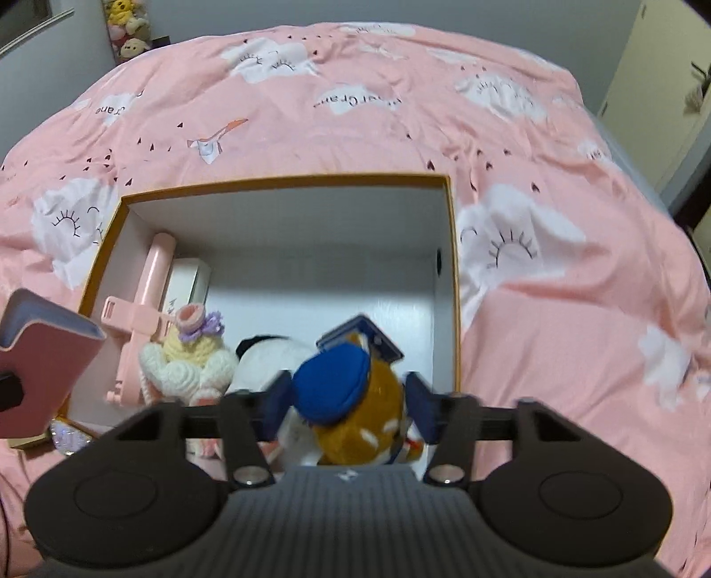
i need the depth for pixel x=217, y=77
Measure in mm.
565mm
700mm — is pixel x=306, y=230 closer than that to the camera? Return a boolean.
true
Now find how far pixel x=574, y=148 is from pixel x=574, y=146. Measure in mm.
13mm
